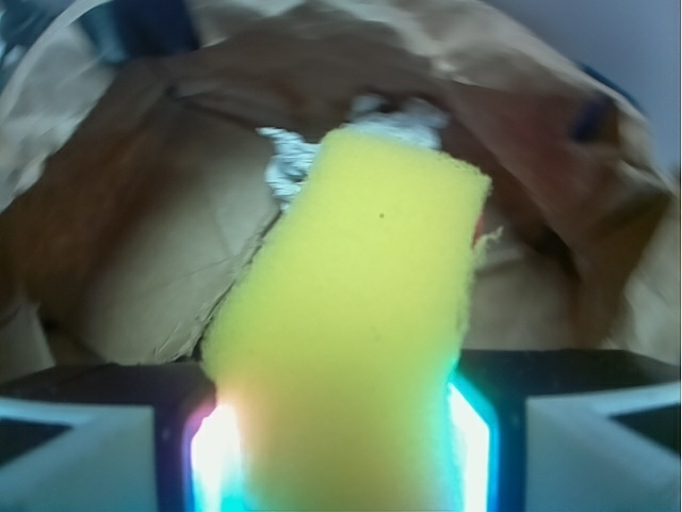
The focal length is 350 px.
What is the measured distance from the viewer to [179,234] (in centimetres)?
19.1

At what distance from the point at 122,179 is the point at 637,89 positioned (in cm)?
32.9

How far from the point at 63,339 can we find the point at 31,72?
0.14 meters

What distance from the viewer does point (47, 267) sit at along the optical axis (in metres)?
0.18

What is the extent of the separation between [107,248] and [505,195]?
210 millimetres

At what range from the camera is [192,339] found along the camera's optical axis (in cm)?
18.1

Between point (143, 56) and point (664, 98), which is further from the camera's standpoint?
point (664, 98)

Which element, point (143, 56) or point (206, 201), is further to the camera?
point (206, 201)

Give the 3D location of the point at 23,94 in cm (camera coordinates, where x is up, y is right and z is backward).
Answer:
(5.2, -9.4, -9.9)

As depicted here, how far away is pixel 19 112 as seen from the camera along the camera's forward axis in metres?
0.10

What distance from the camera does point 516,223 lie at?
17.3cm

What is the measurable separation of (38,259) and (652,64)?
40.2 centimetres

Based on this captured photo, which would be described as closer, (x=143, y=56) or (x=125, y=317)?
(x=143, y=56)

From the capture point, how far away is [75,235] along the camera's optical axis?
7.24 inches

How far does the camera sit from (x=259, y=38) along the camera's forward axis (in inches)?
4.89

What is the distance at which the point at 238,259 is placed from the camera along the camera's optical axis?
18.9 cm

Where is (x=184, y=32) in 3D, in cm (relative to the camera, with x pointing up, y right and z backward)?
(7.5, -4.6, -11.0)

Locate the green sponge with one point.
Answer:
(352, 319)
